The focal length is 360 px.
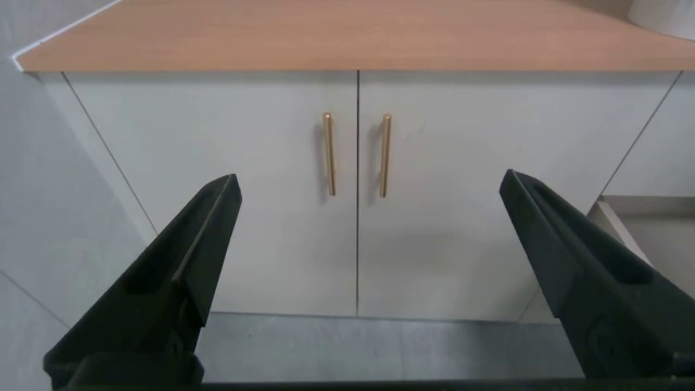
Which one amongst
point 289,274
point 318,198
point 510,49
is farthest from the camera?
point 289,274

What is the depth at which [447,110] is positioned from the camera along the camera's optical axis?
44.9cm

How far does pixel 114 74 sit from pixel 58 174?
0.171m

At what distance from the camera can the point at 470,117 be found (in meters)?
0.456

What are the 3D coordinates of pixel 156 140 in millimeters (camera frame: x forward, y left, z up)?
(503, 269, 86)

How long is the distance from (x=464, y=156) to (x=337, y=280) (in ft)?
1.253

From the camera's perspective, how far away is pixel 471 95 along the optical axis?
1.414 feet

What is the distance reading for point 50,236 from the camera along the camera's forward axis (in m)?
0.476

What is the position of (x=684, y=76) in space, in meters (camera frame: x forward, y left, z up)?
(0.406, -0.401, 0.146)

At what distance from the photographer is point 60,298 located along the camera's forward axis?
49.6 cm

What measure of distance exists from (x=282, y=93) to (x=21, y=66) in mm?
318

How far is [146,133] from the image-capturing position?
49.4 cm

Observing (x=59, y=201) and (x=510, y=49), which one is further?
(x=59, y=201)

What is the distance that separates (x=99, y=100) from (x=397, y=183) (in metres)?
0.428

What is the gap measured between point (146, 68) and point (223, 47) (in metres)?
0.101

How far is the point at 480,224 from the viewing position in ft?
2.001

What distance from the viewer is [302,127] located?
476 millimetres

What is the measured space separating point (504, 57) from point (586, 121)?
0.544ft

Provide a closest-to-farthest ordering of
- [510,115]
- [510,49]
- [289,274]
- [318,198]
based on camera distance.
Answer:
[510,49] < [510,115] < [318,198] < [289,274]

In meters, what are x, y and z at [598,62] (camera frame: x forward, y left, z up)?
(0.386, -0.284, 0.154)

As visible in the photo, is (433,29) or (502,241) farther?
(502,241)

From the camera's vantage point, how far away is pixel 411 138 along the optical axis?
48.4 centimetres
